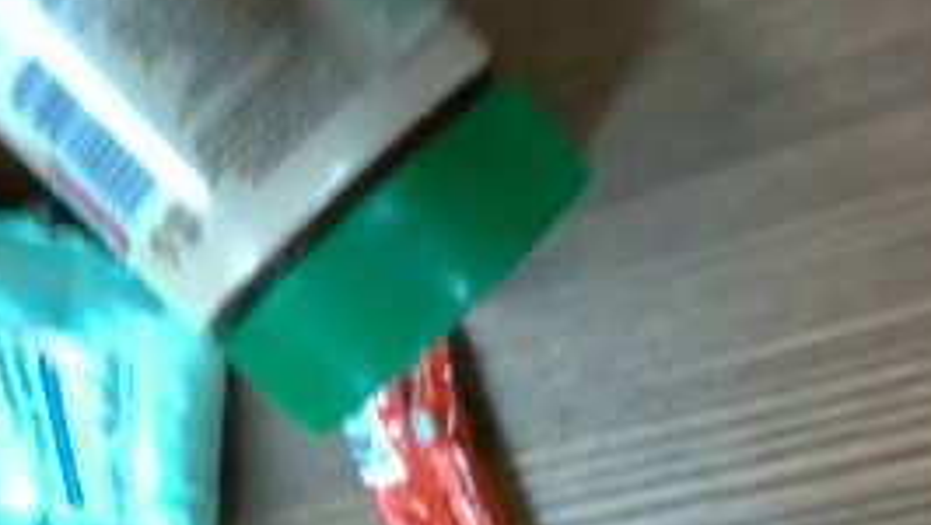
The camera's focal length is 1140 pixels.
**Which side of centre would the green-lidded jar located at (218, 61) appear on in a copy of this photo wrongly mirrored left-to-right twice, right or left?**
left

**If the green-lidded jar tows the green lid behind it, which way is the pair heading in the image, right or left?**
left

